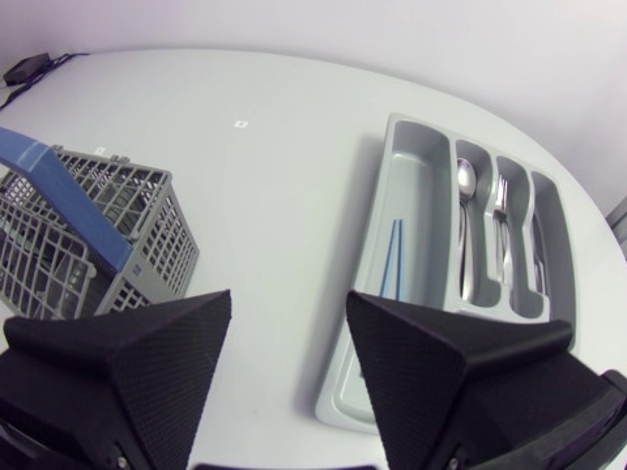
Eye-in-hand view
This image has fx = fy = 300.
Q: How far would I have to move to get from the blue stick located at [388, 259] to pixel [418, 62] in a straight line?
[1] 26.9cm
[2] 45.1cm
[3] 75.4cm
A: [2]
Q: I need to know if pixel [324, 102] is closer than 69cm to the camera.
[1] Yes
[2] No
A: [1]
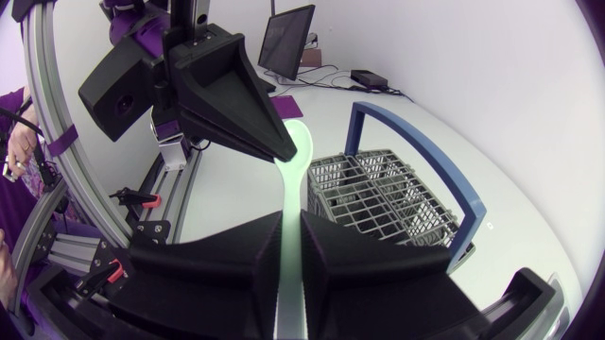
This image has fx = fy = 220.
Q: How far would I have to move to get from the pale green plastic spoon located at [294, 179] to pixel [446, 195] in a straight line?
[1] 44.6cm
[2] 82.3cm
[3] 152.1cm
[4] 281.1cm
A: [1]
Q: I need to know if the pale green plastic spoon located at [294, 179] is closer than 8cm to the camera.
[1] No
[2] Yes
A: [1]
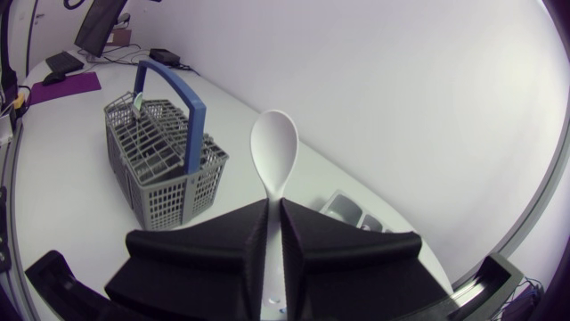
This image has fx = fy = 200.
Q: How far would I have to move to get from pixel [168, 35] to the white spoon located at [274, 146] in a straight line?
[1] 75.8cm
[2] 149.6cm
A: [2]
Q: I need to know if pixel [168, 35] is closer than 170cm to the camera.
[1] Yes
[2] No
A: [1]
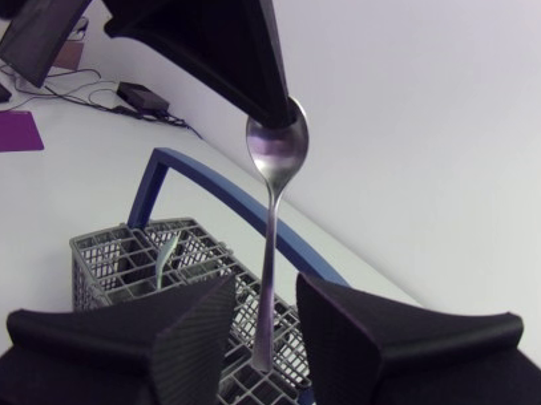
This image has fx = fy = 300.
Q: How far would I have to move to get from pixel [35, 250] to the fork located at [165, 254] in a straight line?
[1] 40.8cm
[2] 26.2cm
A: [2]
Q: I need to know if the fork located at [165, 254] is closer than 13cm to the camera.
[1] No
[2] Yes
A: [1]
